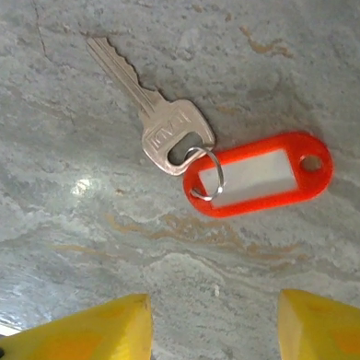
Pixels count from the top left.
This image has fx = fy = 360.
Q1. Does the TCP fall short of the keys at pixel (x=258, y=174) after 5 cm along its heading?
A: Yes
B: No
A1. B

Q2. Operator question: how far should I jog the arm left/right and up/down to center on the keys at pixel (x=258, y=174)?
A: right: 1 cm, then up: 2 cm
B: right: 1 cm, then down: 2 cm
A2. A

